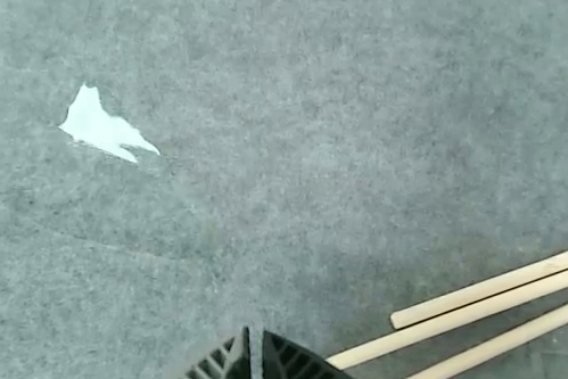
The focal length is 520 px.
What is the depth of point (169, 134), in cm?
15.4
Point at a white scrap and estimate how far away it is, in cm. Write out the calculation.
Position in the image: (106, 125)
Endpoints: (73, 103), (131, 162)
Span in pixels = sqrt((131 - 73)^2 + (162 - 103)^2) = 83 px
Actual span ≈ 2.4 cm
Distance from the camera = focal length * actual span / span in pixels = 520 * 2.4 / 83 = 15.0 cm
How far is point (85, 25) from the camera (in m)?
0.15
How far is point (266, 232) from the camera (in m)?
0.16
